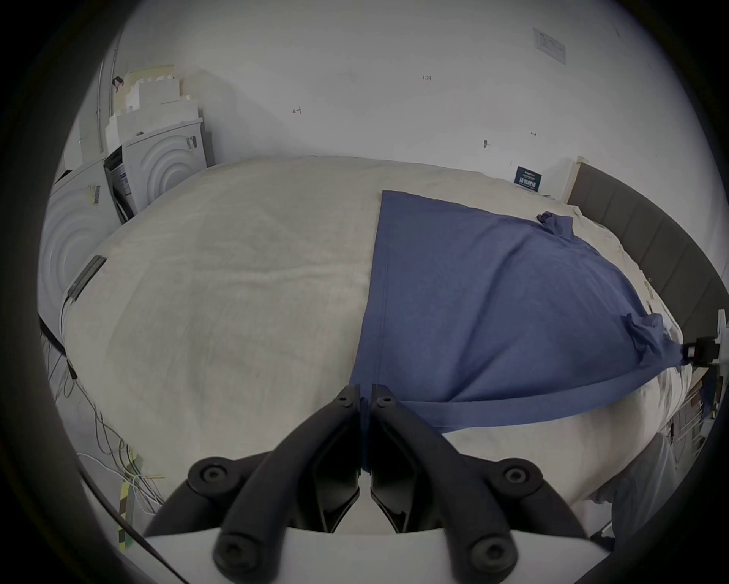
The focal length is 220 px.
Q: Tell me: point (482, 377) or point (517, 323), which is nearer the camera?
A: point (482, 377)
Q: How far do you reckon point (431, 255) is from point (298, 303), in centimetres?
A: 17.7
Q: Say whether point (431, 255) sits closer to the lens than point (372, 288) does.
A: Nope.
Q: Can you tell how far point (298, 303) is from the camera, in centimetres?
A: 22.0
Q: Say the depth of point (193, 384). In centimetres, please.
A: 14.3
